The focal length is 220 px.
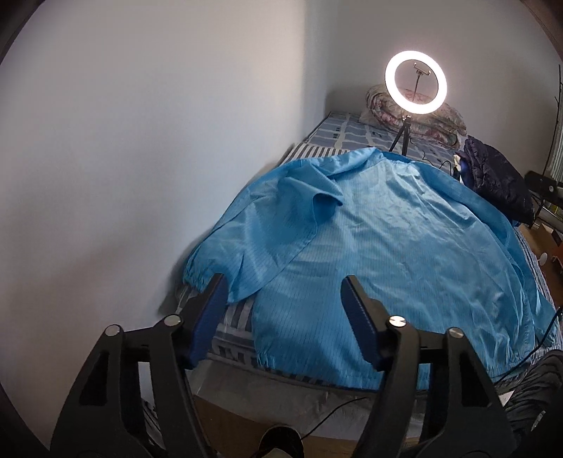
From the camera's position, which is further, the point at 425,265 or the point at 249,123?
the point at 249,123

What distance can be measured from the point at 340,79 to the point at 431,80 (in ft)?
2.94

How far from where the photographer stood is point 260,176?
60.0cm

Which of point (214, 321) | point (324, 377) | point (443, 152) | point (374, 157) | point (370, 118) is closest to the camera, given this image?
point (214, 321)

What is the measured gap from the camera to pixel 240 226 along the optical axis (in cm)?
40.5

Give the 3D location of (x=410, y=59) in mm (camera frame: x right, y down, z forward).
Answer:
(447, -576, 488)

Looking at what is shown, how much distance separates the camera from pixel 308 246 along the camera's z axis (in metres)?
0.38

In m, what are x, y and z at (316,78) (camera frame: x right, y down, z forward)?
(0.168, -0.711, 0.872)

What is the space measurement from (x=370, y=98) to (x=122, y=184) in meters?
1.42

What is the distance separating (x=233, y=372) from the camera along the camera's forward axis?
480mm

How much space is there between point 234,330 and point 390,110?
144.4cm

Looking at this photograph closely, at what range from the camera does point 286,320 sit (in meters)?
0.27

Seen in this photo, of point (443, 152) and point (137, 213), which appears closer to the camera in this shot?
point (137, 213)

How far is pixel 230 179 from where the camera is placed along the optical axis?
0.46 meters

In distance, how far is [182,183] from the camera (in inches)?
12.49

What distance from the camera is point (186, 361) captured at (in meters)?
0.06

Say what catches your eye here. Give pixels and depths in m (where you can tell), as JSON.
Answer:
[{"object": "blue garment", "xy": [387, 247], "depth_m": 0.354}, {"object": "bed", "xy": [352, 134], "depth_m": 0.957}, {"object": "ring light", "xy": [416, 82]}]

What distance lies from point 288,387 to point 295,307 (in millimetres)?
344
